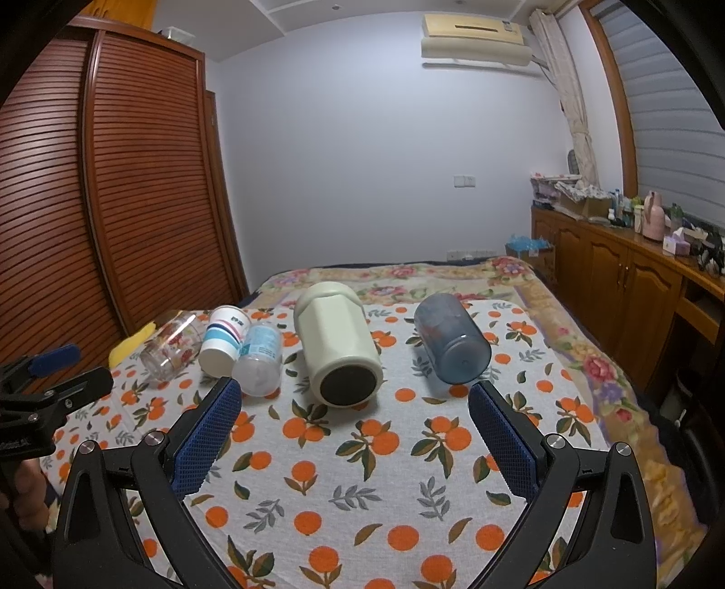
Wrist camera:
How far from the camera would you say the surface at (552, 369) is? Answer in meters. Number only.

0.261

Taking the surface at (260, 510) as the reference, how far behind it is the surface at (443, 282) in depth? Answer in meters. Number only.

1.064

The surface at (392, 255) is how far from the camera? Answer in meters. Number only.

2.286

